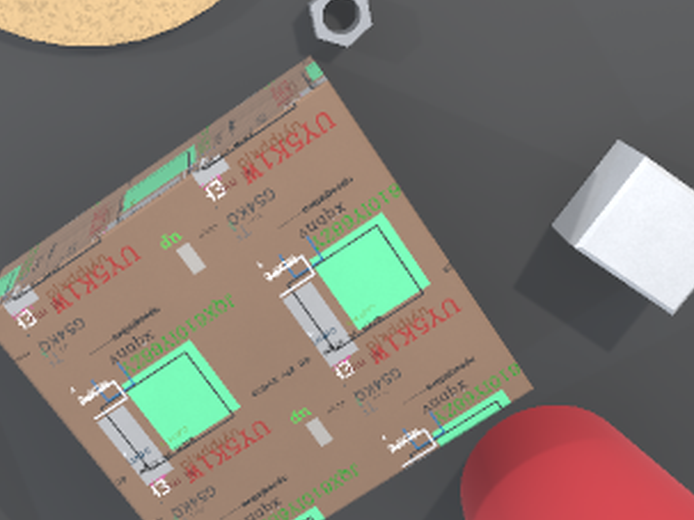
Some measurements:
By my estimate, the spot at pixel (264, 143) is 26.1 cm from the camera.
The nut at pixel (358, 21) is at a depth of 28.8 cm.
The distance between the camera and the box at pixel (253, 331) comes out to 27.3 cm.
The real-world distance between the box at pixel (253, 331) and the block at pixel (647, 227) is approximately 9.5 cm.
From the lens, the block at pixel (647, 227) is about 29.5 cm away.
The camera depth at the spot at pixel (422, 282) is 27.4 cm.
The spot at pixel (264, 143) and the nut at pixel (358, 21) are 4.5 cm apart.
